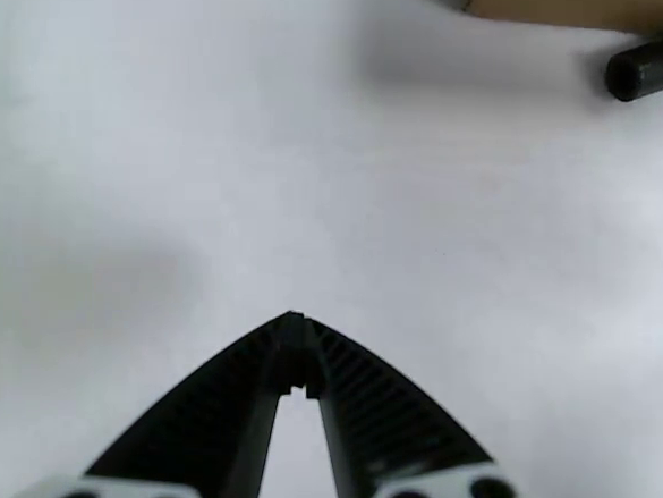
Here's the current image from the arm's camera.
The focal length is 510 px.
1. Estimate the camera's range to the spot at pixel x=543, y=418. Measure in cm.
roughly 18.3 cm
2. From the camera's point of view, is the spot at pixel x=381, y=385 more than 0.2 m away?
no
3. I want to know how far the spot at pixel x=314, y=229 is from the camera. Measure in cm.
roughly 18.4 cm
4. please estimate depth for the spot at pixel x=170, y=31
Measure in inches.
roughly 7.4 in
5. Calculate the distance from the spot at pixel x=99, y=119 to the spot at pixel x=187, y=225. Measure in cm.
roughly 4.9 cm
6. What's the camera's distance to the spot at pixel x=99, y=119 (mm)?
roughly 183 mm
